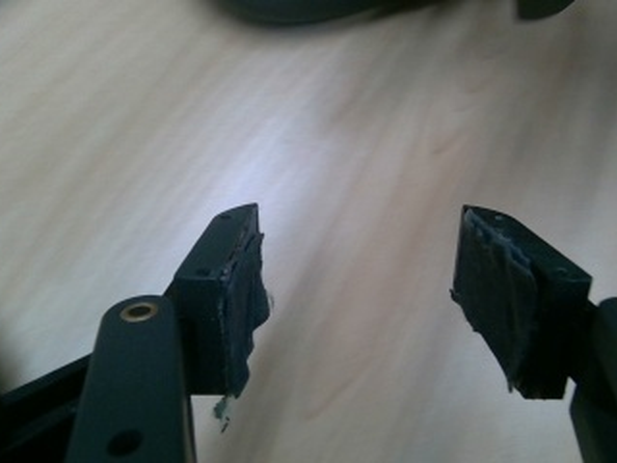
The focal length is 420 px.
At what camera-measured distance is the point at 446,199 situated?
0.18 m

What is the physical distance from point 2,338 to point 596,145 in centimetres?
26.6

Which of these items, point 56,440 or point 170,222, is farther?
point 170,222

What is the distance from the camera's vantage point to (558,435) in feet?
0.48

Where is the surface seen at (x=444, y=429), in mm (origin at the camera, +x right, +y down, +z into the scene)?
(48, 69, 145)

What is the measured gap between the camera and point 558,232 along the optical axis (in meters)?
0.18

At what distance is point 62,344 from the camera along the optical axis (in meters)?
0.14

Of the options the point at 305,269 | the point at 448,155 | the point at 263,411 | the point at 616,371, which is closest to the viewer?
the point at 616,371

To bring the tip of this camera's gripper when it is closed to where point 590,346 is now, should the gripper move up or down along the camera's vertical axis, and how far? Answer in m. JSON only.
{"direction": "down", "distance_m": 0.018}

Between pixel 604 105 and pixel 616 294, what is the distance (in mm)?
106

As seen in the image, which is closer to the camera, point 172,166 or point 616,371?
point 616,371

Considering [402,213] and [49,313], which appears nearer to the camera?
[49,313]

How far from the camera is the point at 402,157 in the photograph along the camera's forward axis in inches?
7.41

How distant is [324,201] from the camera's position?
0.17 m

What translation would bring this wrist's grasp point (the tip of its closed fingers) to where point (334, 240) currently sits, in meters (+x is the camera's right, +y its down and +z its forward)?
(-0.002, 0.002, 0.058)

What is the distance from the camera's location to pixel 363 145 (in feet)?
0.62

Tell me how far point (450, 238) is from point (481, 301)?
0.09 metres

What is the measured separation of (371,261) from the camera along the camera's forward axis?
16.7 cm

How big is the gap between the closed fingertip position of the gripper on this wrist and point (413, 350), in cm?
6.6

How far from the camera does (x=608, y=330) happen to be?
65 mm

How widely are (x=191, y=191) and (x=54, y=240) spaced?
5.3 cm

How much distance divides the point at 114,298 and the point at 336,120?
0.389ft

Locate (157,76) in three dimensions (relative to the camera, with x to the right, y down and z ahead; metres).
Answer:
(-0.069, -0.071, 0.192)

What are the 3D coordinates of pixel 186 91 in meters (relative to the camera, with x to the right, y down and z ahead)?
(-0.055, -0.063, 0.190)

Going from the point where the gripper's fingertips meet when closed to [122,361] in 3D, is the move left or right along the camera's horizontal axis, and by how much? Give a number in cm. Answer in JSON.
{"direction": "left", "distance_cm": 3.9}

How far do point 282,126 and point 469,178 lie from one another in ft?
0.29

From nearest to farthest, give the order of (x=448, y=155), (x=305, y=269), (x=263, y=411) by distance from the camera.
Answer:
(x=263, y=411), (x=305, y=269), (x=448, y=155)
